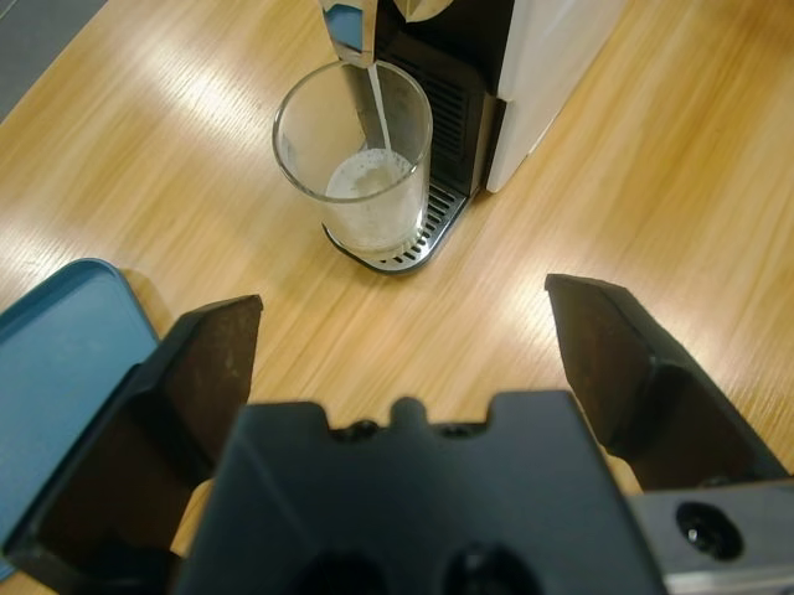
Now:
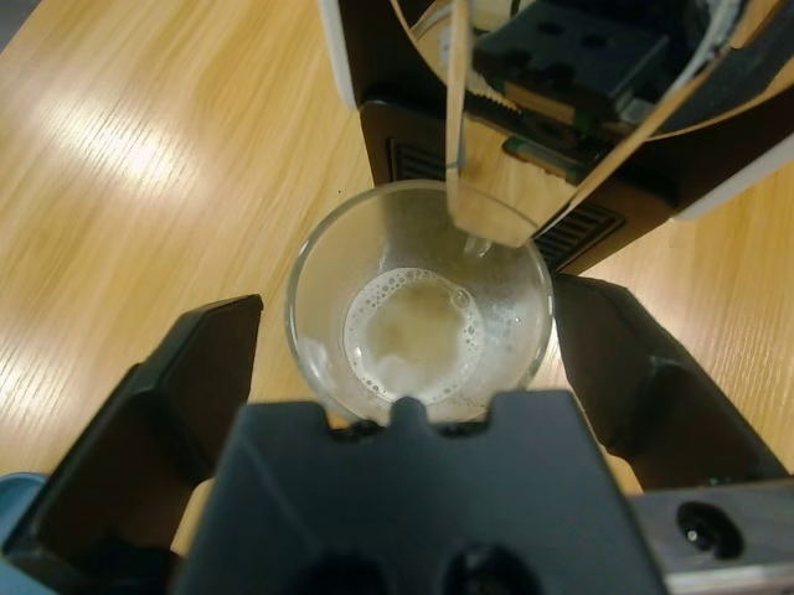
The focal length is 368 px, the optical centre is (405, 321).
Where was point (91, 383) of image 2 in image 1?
[151, 214]
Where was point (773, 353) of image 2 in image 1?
[667, 282]
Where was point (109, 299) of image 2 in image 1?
[174, 160]
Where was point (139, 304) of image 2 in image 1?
[193, 166]
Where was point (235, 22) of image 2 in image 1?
out of view
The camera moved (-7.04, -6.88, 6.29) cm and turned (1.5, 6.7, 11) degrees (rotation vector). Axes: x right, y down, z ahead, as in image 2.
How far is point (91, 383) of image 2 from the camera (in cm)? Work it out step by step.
Same point in image 1: (151, 214)
Lens distortion: small
Without the rotation = (151, 214) rotated by (-1.5, -6.7, -11) degrees = (66, 274)
Shift in y = 274 - 383 = -109 px
Pixels from centre = 274 - 321 = -47 px
Depth = (focal length × move down - pixels from centre × move ahead) / shift = (368 × (-6.88) - (-47) × 6.29) / (-109) = (-2531.84 - (-295.63)) / (-109) = -2236.21 / (-109) = 20.5 cm
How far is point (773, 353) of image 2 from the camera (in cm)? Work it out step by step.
Same point in image 1: (667, 282)
Lens distortion: small
Without the rotation = (667, 282) rotated by (-1.5, -6.7, -11) degrees = (596, 252)
Shift in x = 596 - 773 = -177 px
Pixels from centre = 596 - 405 = 191 px
Depth = (focal length × move right - pixels from centre × move ahead) / shift = (368 × (-7.04) - 191 × 6.29) / (-177) = (-2590.72 - 1201.39) / (-177) = -3792.11 / (-177) = 21.4 cm
